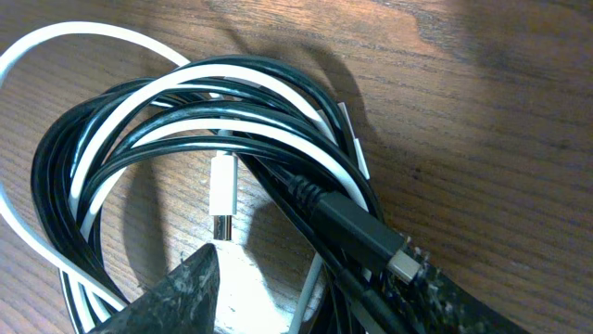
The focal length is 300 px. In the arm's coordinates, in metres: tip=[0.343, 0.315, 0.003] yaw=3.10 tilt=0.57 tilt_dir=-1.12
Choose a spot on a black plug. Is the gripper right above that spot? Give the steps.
Black plug: pixel (357, 227)
Going straight down, the gripper lands at: (301, 268)
Error right in the picture ≈ 0.021 m
Error up in the picture ≈ 0.019 m
Picture right, in the arm's axes = (cos(yaw), sin(yaw)) = (cos(3.10), sin(3.10)) = (-0.999, 0.042)
Picture up, in the arm's axes = (-sin(yaw), cos(yaw)) = (-0.042, -0.999)
Move = error right × picture right + error up × picture up = 0.021 × (-0.999, 0.042) + 0.019 × (-0.042, -0.999) = (-0.022, -0.018) m
Target = tip + move = (0.343, 0.315) + (-0.022, -0.018) = (0.321, 0.297) m
Length of the move = √((-0.022)² + (-0.018)²) = 0.028 m
Lined up (within 0.02 m)? 0.028 ≥ 0.02, so no
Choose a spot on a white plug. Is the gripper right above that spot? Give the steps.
White plug: pixel (222, 189)
Going straight down, the gripper lands at: (301, 268)
Error right in the picture ≈ -0.017 m
Error up in the picture ≈ 0.027 m
Picture right, in the arm's axes = (cos(yaw), sin(yaw)) = (cos(3.10), sin(3.10)) = (-0.999, 0.042)
Picture up, in the arm's axes = (-sin(yaw), cos(yaw)) = (-0.042, -0.999)
Move = error right × picture right + error up × picture up = -0.017 × (-0.999, 0.042) + 0.027 × (-0.042, -0.999) = (0.016, -0.028) m
Target = tip + move = (0.343, 0.315) + (0.016, -0.028) = (0.359, 0.287) m
Length of the move = √(0.016² + (-0.028)²) = 0.032 m
Lined up (within 0.02 m)? 0.032 ≥ 0.02, so no
